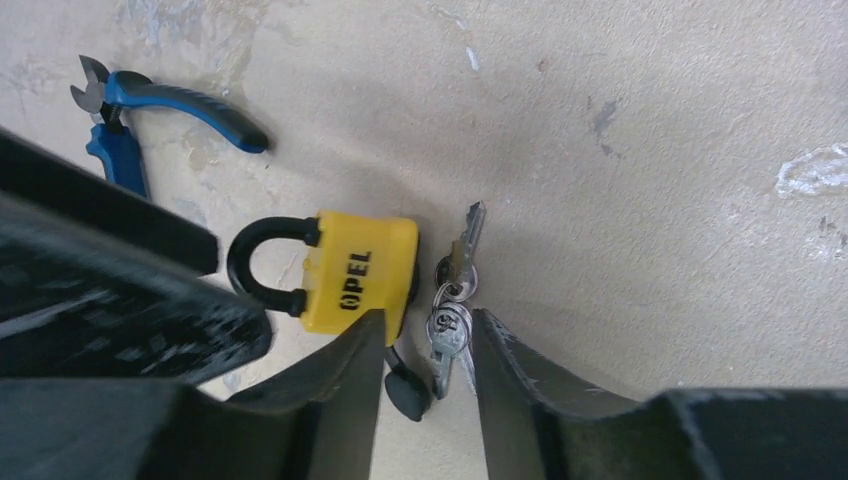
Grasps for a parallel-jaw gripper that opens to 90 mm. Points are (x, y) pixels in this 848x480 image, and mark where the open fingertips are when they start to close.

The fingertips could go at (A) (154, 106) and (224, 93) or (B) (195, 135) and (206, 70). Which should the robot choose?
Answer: B

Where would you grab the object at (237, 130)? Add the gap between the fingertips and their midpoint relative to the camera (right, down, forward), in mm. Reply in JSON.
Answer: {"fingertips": [[194, 136], [203, 69]], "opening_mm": 35, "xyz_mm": [-122, -74, 225]}

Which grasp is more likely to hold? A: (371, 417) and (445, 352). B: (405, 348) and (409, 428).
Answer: A

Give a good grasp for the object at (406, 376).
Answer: [[382, 408], [435, 367]]

